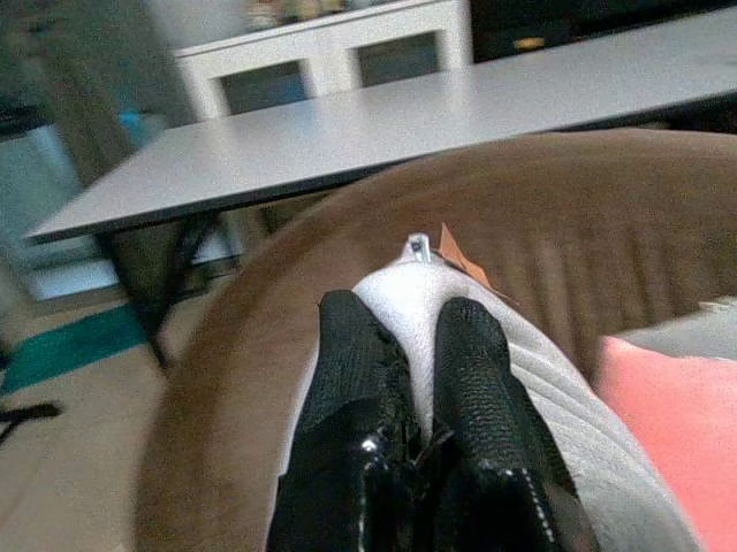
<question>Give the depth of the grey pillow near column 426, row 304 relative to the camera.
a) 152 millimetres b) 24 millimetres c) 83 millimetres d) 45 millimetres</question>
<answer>c) 83 millimetres</answer>
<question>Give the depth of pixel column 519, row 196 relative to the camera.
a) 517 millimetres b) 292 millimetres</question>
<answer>a) 517 millimetres</answer>
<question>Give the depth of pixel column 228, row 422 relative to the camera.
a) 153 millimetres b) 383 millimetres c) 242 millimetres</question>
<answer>b) 383 millimetres</answer>
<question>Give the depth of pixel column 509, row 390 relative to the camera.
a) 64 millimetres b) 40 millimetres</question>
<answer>a) 64 millimetres</answer>
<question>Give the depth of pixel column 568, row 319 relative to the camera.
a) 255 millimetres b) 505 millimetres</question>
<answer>b) 505 millimetres</answer>
